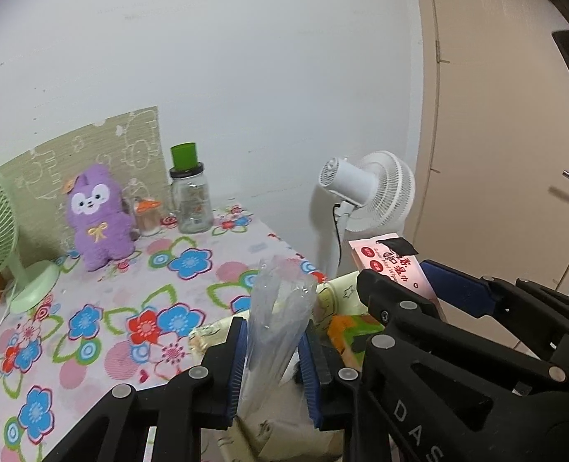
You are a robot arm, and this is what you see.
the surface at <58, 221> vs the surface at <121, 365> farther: The surface at <58, 221>
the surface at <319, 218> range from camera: 92 centimetres
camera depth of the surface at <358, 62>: 71 centimetres
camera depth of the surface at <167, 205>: 60 centimetres
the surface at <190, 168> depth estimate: 46 centimetres
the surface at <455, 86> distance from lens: 73 centimetres
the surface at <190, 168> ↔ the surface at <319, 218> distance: 56 centimetres
